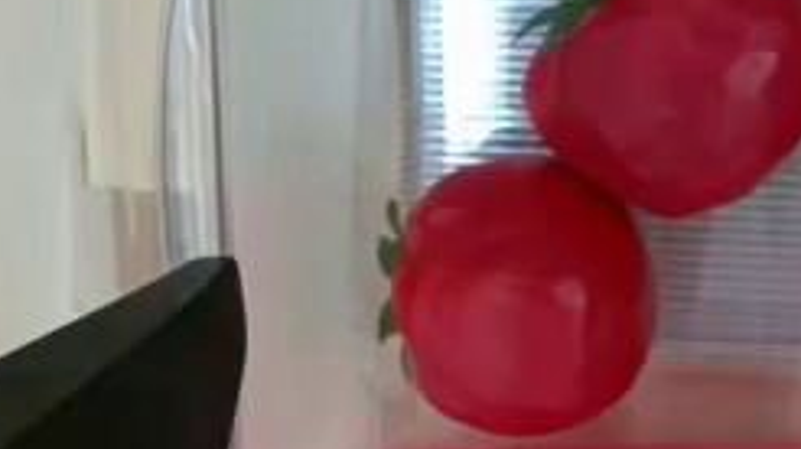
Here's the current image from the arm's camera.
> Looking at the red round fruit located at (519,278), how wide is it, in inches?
About 2.4 in, judging by the image.
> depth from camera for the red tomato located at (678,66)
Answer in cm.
It's about 22.3 cm away.
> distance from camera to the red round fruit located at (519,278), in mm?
It's about 235 mm away.
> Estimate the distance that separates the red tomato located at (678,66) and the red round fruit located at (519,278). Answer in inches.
Estimated: 2.3 in.
